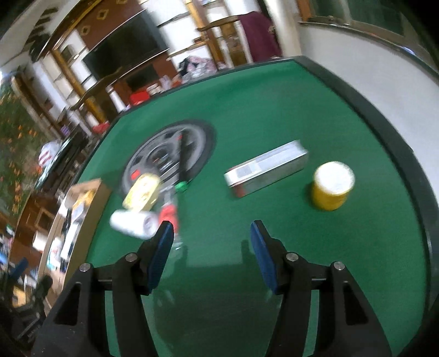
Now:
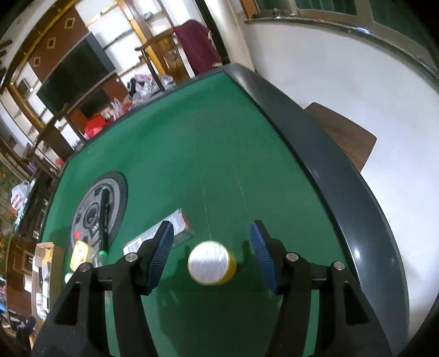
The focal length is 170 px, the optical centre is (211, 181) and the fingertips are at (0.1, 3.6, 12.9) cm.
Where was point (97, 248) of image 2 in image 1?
[172, 182]
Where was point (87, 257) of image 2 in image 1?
[155, 191]
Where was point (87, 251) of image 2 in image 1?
[156, 184]
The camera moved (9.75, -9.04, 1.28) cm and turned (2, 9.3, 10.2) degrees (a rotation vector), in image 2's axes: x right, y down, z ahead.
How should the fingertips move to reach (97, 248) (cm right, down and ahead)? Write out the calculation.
In image 1: (172, 182)
Lens distortion: too large to triangulate
Estimated depth ≈ 23.1 cm
Right of the camera ≈ -19.8 cm
Down from the camera ≈ 11.8 cm
From the fingertips = (right, down, depth) - fingertips = (-19.8, 11.8, 23.1) - (0.1, 3.6, 12.9) = (-19.9, 8.2, 10.2) cm
Would the fingertips close on that exact spot? no
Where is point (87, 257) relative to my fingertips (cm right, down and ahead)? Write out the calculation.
In image 1: (155, 191)
Lens distortion: too large to triangulate
Estimated depth ≈ 21.5 cm
Right of the camera ≈ -21.6 cm
Down from the camera ≈ 13.2 cm
From the fingertips = (right, down, depth) - fingertips = (-21.6, 13.2, 21.5) - (0.1, 3.6, 12.9) = (-21.7, 9.6, 8.6) cm
Would the fingertips close on that exact spot? no
